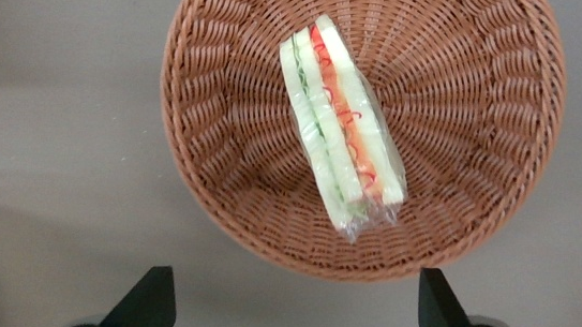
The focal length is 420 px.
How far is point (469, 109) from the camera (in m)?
0.341
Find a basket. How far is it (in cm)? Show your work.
Location: (443, 16)
Edge pixels: (162, 84), (564, 84)
Apparent size = 564 − 162 = 402 px
Real size ≈ 28.6 cm
Depth = focal length × real size ÷ apparent size = 420 × 28.6 ÷ 402 = 29.9 cm
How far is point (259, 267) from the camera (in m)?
0.413
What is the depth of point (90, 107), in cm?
36.6
